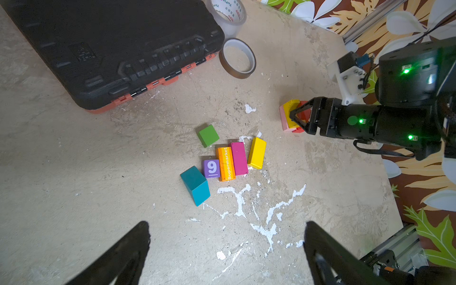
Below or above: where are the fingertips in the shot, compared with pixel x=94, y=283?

above

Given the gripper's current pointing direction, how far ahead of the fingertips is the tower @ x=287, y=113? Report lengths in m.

0.309m

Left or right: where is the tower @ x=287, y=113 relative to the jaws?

right

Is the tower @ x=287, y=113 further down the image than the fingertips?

no

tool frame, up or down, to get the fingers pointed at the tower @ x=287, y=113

down

